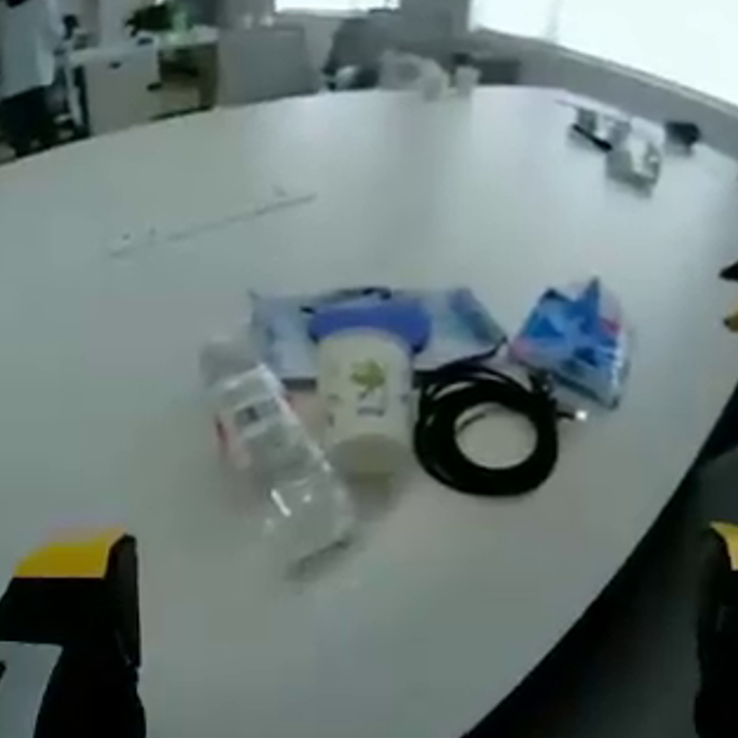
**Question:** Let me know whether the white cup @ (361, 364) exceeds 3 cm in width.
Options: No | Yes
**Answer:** Yes

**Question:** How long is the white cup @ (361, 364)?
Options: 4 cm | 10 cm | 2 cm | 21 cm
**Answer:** 10 cm

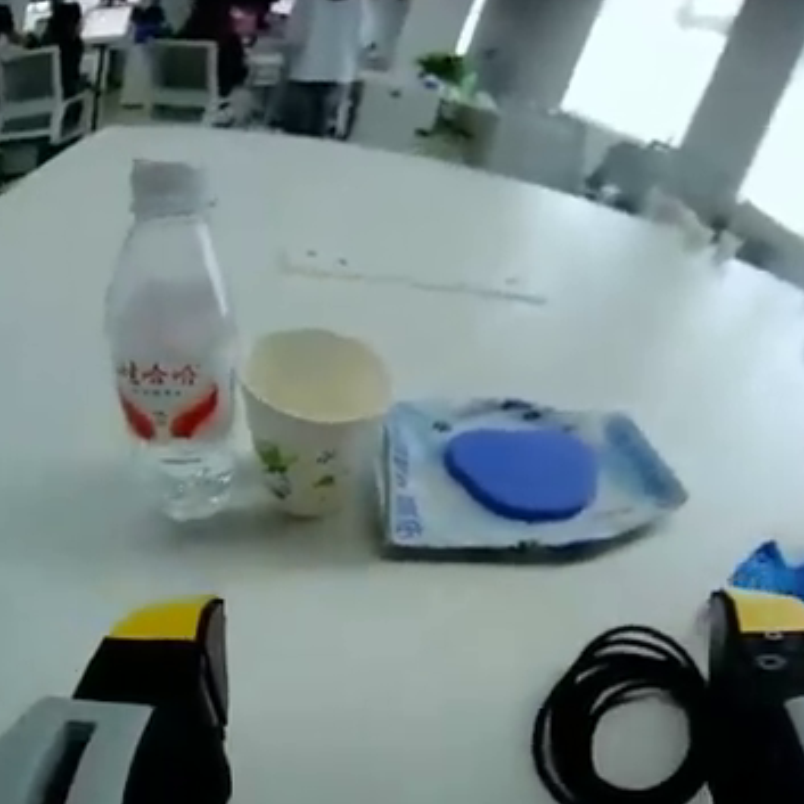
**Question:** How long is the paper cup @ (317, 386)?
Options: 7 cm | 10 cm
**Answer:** 10 cm

